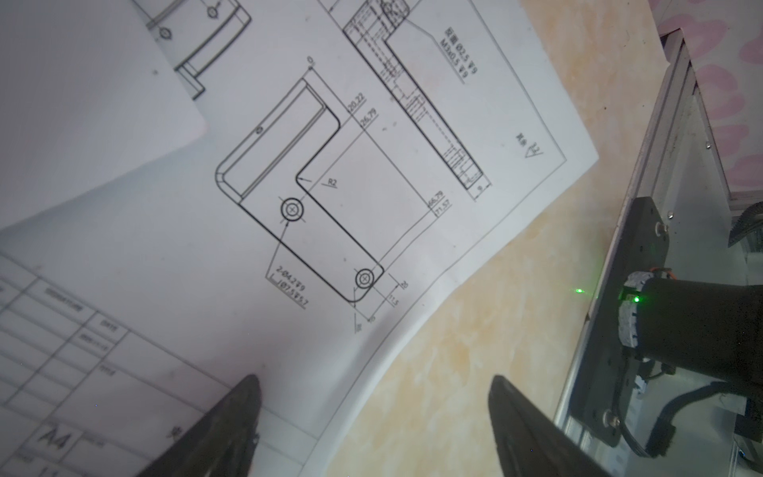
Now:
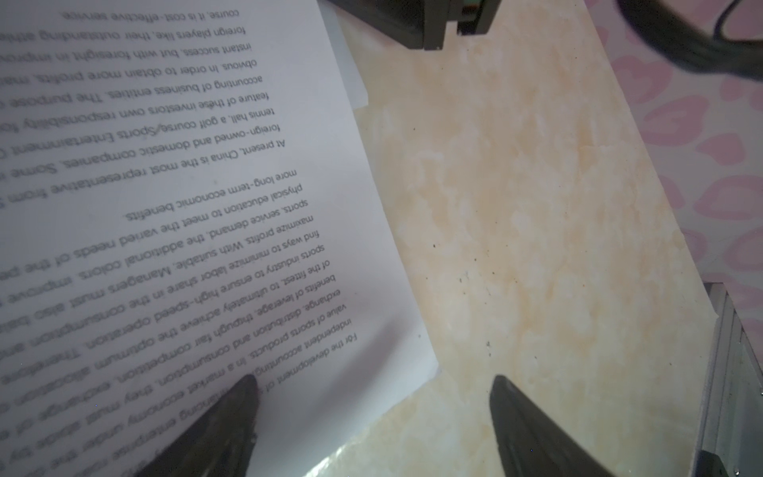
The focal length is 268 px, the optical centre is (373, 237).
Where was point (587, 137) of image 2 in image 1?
out of view
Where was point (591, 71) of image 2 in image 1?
out of view
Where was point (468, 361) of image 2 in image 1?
[282, 20]
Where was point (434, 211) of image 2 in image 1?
out of view
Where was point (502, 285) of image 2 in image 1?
out of view
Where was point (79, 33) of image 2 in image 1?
out of view
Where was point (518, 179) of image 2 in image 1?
out of view
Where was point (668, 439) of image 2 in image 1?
[613, 176]
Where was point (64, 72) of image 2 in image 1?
out of view
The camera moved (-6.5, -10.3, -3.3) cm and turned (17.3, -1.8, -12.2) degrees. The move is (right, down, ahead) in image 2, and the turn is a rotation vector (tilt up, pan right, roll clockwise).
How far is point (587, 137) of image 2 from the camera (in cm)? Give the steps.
Same point in image 1: out of view, so can't triangulate
Depth by eye ≈ 22.8 cm
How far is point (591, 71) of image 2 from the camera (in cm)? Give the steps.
Same point in image 1: out of view, so can't triangulate
Depth by eye ≈ 24.8 cm
